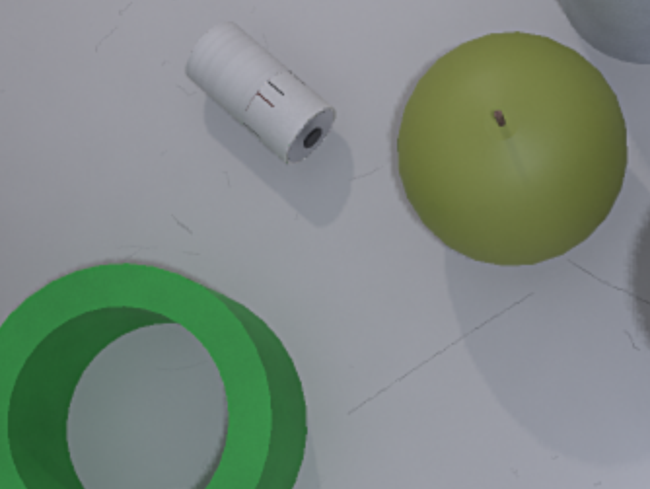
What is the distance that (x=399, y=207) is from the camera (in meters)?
0.502

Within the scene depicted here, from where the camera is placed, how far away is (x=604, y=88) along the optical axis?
0.440 m

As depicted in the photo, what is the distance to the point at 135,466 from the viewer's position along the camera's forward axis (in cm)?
50.8

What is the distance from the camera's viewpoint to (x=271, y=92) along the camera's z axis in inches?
19.42

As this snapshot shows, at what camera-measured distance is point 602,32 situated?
1.548 feet

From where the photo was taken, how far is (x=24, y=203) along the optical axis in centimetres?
53.6

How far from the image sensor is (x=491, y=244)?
0.440 metres

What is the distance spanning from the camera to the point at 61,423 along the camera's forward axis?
512 mm
